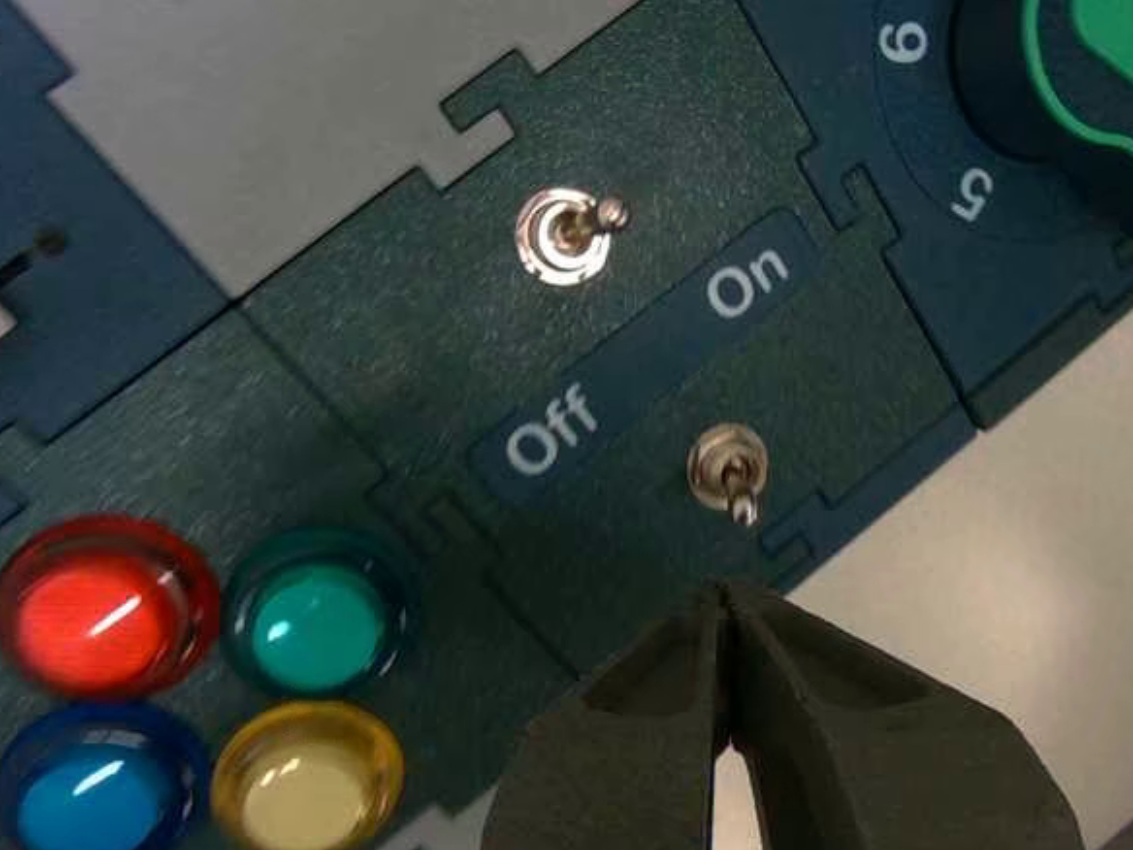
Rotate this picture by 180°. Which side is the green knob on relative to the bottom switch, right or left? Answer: Left
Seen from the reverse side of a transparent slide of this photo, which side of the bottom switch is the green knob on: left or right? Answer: Left
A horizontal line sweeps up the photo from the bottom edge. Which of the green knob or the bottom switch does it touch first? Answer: The bottom switch
